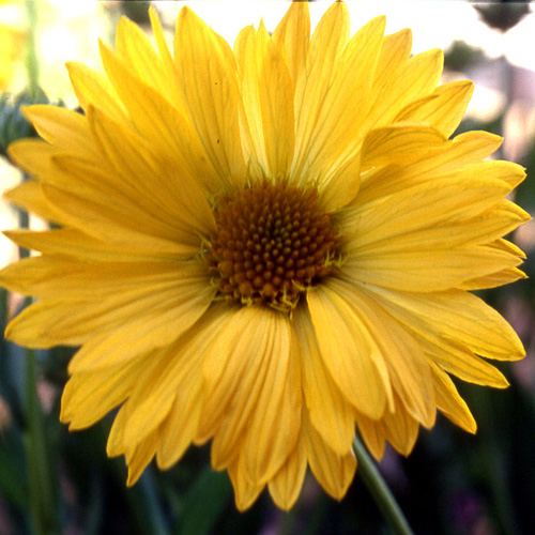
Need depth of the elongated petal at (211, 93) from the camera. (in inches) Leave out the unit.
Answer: 5.0
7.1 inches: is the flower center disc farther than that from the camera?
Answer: Nope.
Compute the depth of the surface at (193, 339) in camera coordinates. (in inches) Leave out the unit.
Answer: 4.9
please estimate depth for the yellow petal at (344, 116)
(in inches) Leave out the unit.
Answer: 5.1
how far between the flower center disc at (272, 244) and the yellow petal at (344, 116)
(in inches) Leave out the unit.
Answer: 1.0
